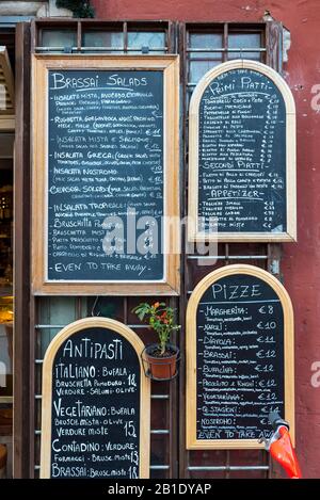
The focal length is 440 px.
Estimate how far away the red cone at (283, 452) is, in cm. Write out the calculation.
Endpoints: (278, 426), (294, 478)
Actual size ~ 31.4 cm
Size in the image = sqrt((294 - 278)**2 + (478 - 426)**2) = 54 px
Distance from the camera = focal length * actual size / size in the image = 440 * 31.4 / 54 = 255.9 cm
